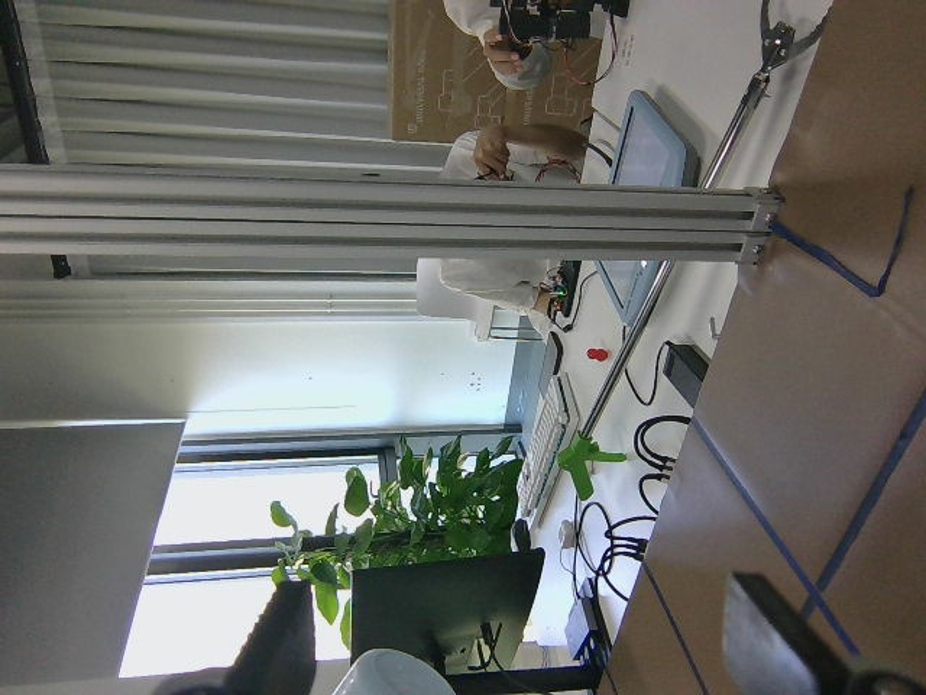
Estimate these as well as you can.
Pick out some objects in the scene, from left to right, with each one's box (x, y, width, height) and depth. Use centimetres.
black computer monitor: [352, 549, 192, 124]; 112.7 cm
white keyboard: [518, 374, 61, 153]; 136.0 cm
green plastic part: [557, 433, 69, 68]; 107.6 cm
black computer monitor: [596, 91, 103, 233]; 94.4 cm
black power adapter: [663, 342, 46, 65]; 85.7 cm

